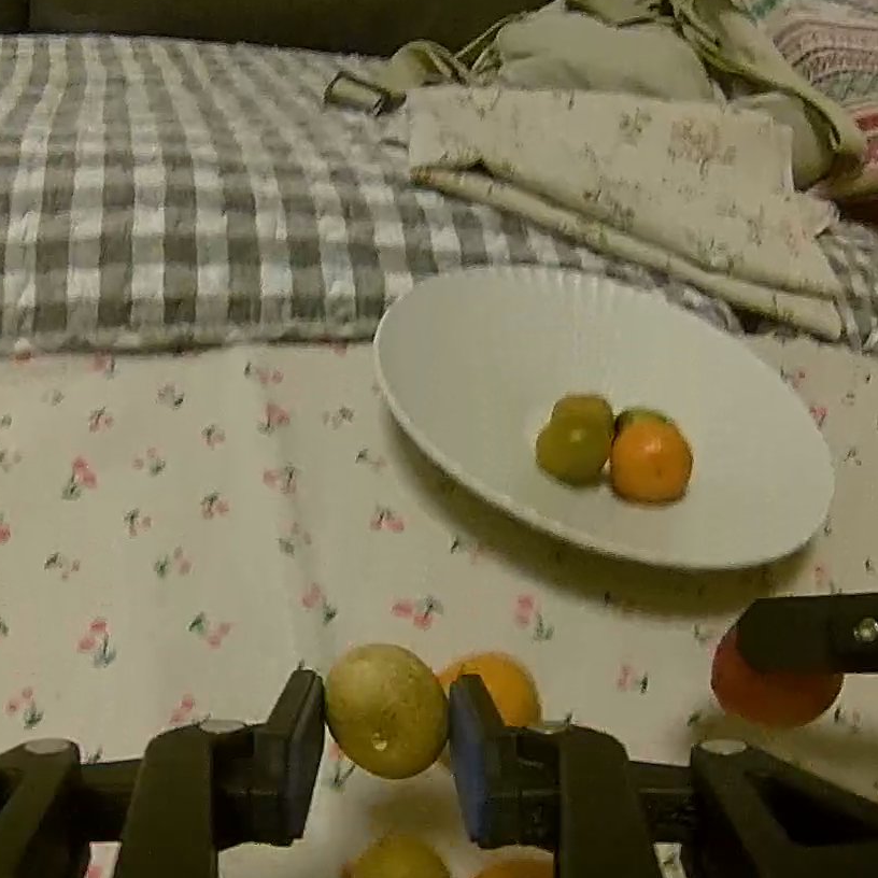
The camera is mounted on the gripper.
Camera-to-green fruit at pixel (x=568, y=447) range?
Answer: 0.326 m.
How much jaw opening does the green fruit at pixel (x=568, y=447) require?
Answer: 0.031 m.
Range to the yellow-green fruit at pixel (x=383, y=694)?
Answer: 0.145 m.
